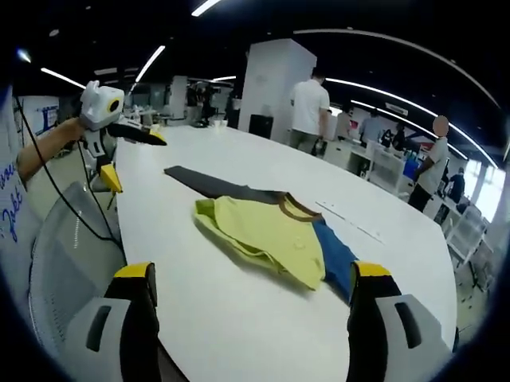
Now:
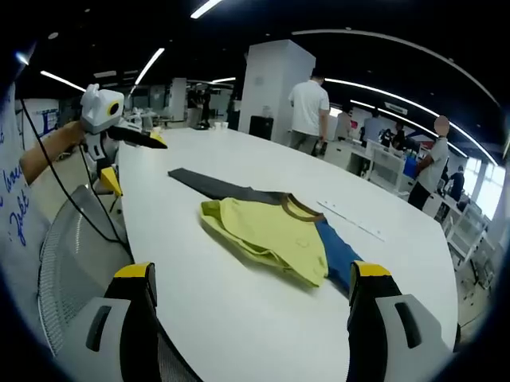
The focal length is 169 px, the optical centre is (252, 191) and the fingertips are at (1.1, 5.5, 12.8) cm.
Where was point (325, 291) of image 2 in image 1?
[322, 294]
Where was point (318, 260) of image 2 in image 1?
[315, 262]
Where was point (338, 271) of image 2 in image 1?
[335, 274]
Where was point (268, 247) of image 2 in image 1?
[262, 248]
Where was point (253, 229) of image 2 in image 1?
[248, 229]
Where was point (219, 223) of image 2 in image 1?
[213, 222]
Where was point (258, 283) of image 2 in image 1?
[252, 285]
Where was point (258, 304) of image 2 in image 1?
[251, 307]
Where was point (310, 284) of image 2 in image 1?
[306, 287]
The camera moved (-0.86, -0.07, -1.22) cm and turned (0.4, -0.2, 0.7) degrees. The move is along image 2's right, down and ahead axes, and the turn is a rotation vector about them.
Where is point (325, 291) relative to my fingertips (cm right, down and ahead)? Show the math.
Match in image 1: (322, 294)
Lens distortion: too large to triangulate
Depth ~ 26.4 cm
Right of the camera ~ 14.2 cm
Down from the camera ~ 19.4 cm
From the fingertips = (right, down, depth) - fingertips = (14.2, 19.4, 26.4) - (1.1, 5.5, 12.8) = (13.1, 13.9, 13.6) cm
Would the fingertips close on that exact spot? no
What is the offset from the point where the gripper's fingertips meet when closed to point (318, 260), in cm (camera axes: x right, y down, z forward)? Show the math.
Match in image 1: (315, 262)
Lens distortion: too large to triangulate
Depth ~ 32.3 cm
Right of the camera ~ 14.2 cm
Down from the camera ~ 15.0 cm
From the fingertips = (right, down, depth) - fingertips = (14.2, 15.0, 32.3) - (1.1, 5.5, 12.8) = (13.1, 9.5, 19.5) cm
Would the fingertips close on that exact spot? no
